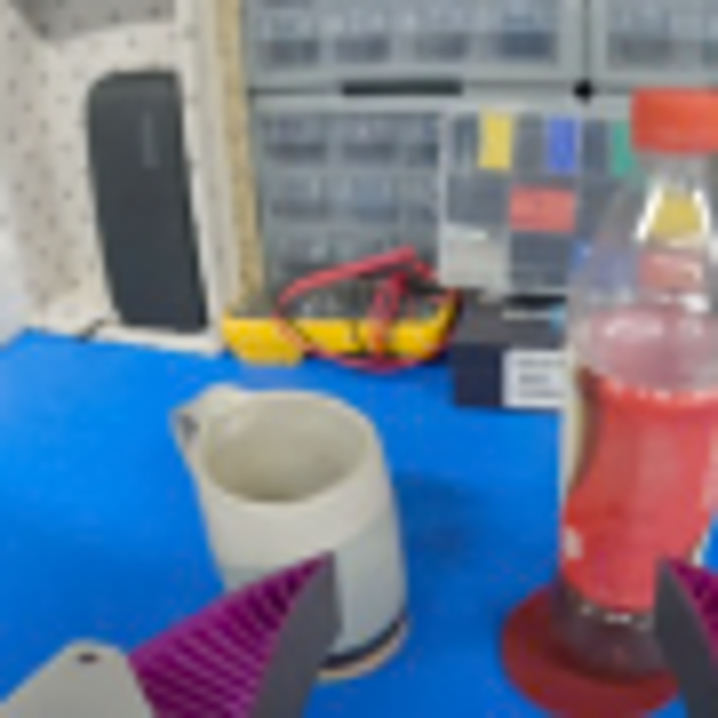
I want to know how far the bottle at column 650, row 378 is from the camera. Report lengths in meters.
0.186 m
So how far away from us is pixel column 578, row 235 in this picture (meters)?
0.463 m
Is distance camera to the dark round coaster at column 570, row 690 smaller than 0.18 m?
no
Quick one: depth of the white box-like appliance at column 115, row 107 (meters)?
0.501 m
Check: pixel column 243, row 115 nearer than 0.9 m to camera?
yes
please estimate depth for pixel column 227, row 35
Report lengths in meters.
0.502 m
